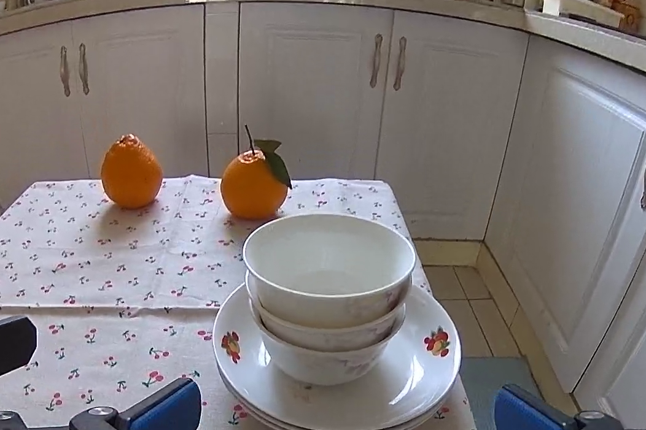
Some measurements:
please estimate depth for the cherry-print cloth
(in centimeters) Round it. 41 centimetres
The top plate — depth in centimeters? Round it. 35 centimetres
the white bowl located at <322, 270>, width
(in centimeters) Round it. 11 centimetres
Report the depth value at the white bowl located at <322, 270>. (in centimeters) Round it. 33 centimetres
